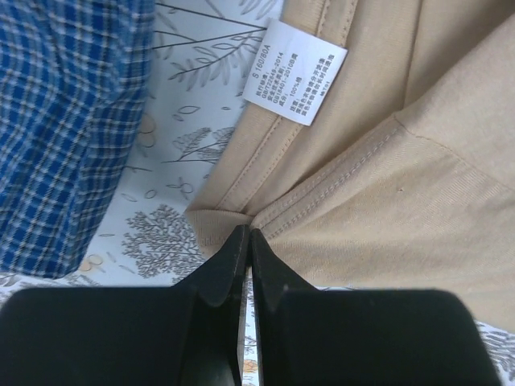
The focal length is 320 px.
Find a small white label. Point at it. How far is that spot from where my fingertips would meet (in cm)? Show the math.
Where the fingertips would meet: pixel (248, 234), depth ≈ 14.9 cm
Small white label: pixel (295, 66), depth ≈ 12.1 cm
Ahead = object depth - fingertip depth = 12.1 - 14.9 = -2.8 cm
Right of the fingertips ≈ 1.8 cm
Down from the fingertips ≈ -6.8 cm
Distance = √(ahead² + right² + down²) = √((-2.8)² + 1.8² + (-6.8)²) = 7.6 cm
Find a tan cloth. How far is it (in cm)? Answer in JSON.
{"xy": [374, 196], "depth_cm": 14.4}
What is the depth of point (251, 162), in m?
0.144
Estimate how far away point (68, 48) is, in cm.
9.6
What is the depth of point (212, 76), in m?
0.127
